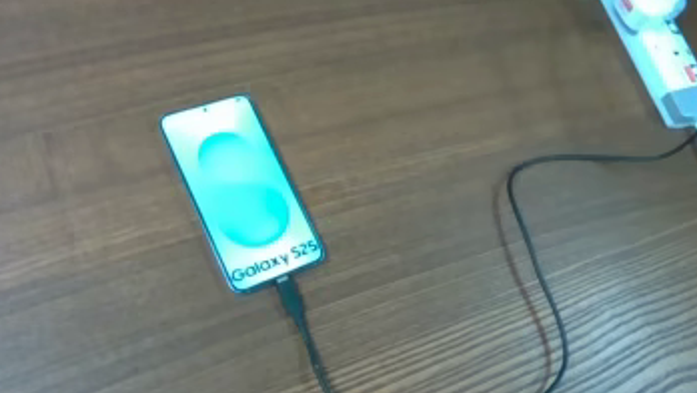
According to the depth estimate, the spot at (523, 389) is 19 inches from the camera.
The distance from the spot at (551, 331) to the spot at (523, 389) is 2 inches.
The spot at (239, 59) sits 21 inches from the camera.
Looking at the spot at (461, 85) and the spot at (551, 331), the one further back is the spot at (461, 85).
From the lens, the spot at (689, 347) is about 20 inches away.
